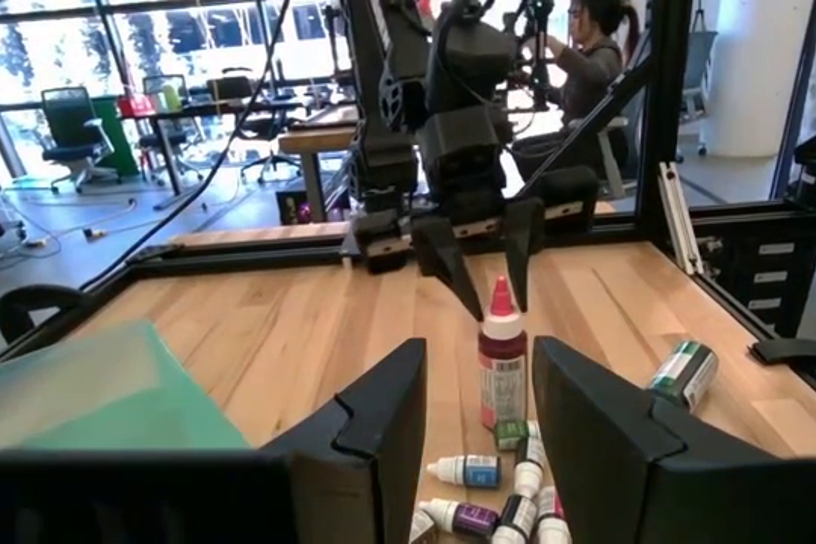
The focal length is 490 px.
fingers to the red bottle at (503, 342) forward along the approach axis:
20.0 centimetres
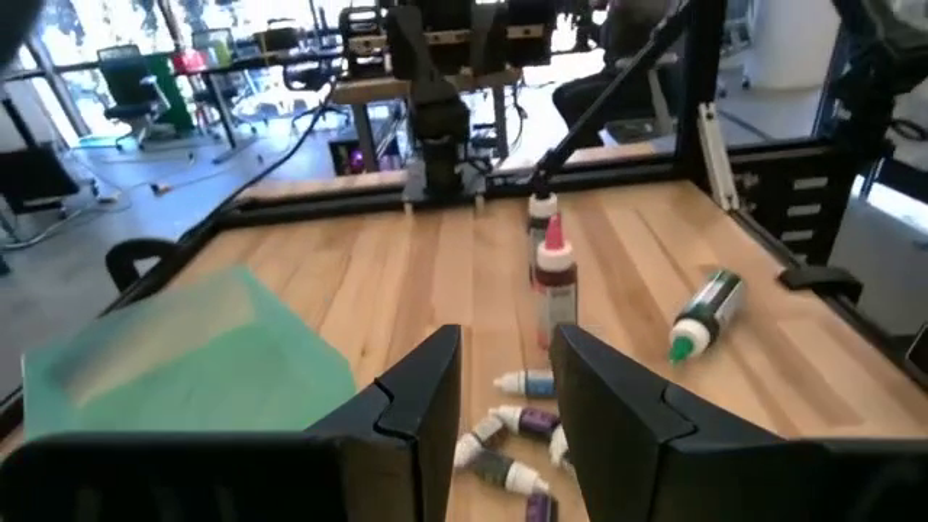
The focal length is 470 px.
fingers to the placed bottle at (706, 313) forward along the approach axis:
24.4 centimetres
